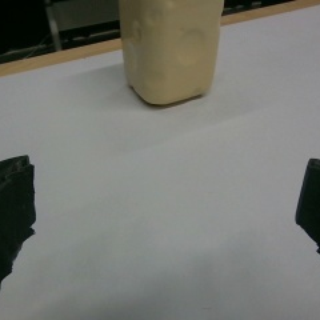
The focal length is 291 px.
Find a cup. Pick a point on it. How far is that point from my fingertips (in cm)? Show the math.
Where the fingertips would meet: at (163, 179), depth: about 11.4 cm
Cup: at (171, 51), depth: about 26.5 cm
Ahead = object depth - fingertip depth = 26.5 - 11.4 = 15.1 cm
Right of the fingertips: about 2.0 cm
Down from the fingertips: about -10.7 cm
Total distance = sqrt(ahead^2 + right^2 + down^2) = sqrt(15.1^2 + 2.0^2 + (-10.7)^2) = 18.6 cm
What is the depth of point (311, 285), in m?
0.166
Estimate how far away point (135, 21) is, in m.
0.264
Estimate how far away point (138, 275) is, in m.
0.176
